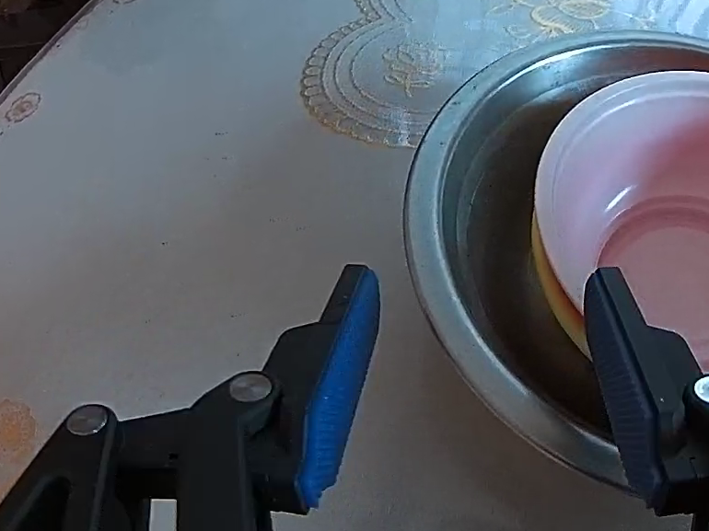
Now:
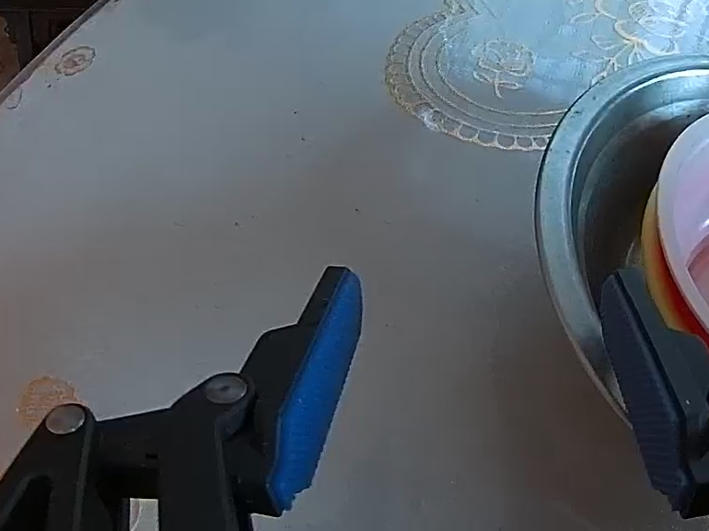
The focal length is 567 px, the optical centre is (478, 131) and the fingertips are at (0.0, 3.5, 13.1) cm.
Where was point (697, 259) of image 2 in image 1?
[613, 240]
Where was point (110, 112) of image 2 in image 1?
[53, 153]
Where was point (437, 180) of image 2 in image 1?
[350, 185]
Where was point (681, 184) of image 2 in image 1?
[573, 163]
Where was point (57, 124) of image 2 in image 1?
[8, 169]
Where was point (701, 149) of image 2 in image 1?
[595, 125]
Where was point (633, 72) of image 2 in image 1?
[522, 55]
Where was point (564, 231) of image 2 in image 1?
[431, 224]
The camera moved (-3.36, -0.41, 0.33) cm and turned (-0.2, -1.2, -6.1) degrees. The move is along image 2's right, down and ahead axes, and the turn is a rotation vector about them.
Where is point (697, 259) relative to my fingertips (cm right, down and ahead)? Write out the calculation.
Same point in image 1: (613, 240)
Lens distortion: too large to triangulate
Estimated depth ~ 19.2 cm
Right of the camera ~ 8.0 cm
Down from the camera ~ 4.7 cm
From the fingertips = (right, down, depth) - fingertips = (8.0, 4.7, 19.2) - (0.0, 3.5, 13.1) = (8.0, 1.2, 6.1) cm
Between the fingers? no
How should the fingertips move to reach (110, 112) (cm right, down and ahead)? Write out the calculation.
Same point in image 1: (53, 153)
Lens distortion: too large to triangulate
Estimated depth ~ 23.0 cm
Right of the camera ~ -17.7 cm
Down from the camera ~ -0.9 cm
From the fingertips = (right, down, depth) - fingertips = (-17.7, -0.9, 23.0) - (0.0, 3.5, 13.1) = (-17.7, -4.4, 9.9) cm
Between the fingers? no
